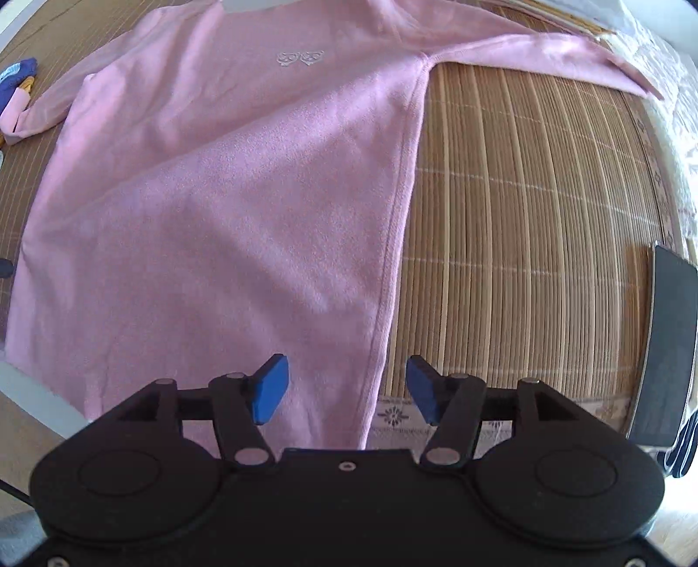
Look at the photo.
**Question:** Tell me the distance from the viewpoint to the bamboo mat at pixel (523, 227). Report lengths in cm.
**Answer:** 17.9 centimetres

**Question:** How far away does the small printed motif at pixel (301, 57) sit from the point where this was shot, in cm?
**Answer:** 20.6 centimetres

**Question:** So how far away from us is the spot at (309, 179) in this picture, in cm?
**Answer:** 18.9 centimetres

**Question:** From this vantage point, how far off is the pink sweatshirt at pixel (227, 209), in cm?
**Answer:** 18.7 centimetres

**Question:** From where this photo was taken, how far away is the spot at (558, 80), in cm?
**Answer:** 19.2 centimetres

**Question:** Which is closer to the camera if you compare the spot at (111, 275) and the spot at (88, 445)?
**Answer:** the spot at (88, 445)

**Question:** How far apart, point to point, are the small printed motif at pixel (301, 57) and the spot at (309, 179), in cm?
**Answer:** 11.5 centimetres

